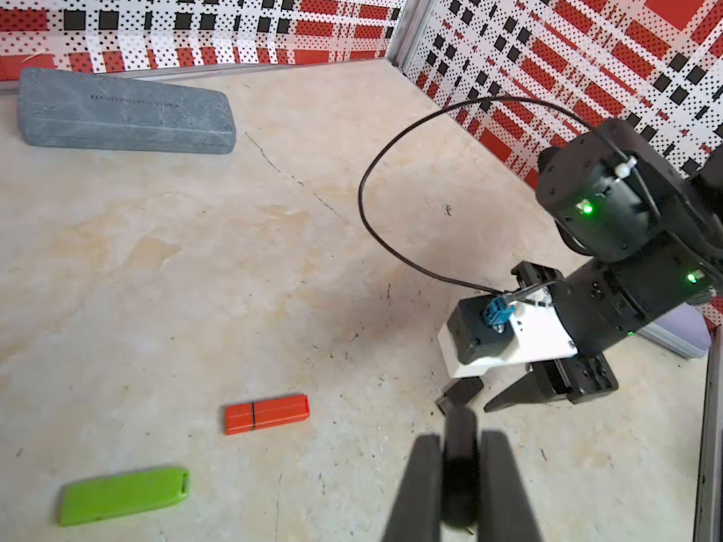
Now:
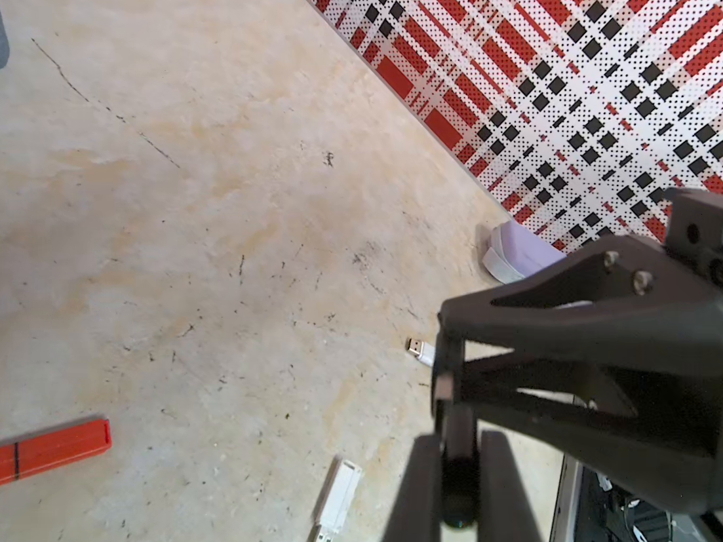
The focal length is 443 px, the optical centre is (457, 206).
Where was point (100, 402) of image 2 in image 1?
[300, 383]
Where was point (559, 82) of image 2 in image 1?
[650, 130]
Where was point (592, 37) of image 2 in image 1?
[678, 85]
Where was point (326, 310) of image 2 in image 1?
hidden
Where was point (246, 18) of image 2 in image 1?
[377, 107]
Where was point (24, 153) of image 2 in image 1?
[245, 207]
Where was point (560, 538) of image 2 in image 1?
out of view
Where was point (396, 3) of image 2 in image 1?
[493, 83]
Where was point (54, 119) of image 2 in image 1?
[260, 185]
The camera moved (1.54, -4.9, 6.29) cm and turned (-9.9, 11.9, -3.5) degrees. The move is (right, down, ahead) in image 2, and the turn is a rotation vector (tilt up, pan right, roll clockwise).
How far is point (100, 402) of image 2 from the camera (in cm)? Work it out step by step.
Match in image 1: (300, 383)
Lens distortion: small, but non-square pixels can throw off triangulation
Depth by eye: about 26.4 cm
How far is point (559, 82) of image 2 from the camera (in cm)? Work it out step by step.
Match in image 1: (650, 130)
Lens distortion: small, but non-square pixels can throw off triangulation
Depth by eye: about 66.0 cm
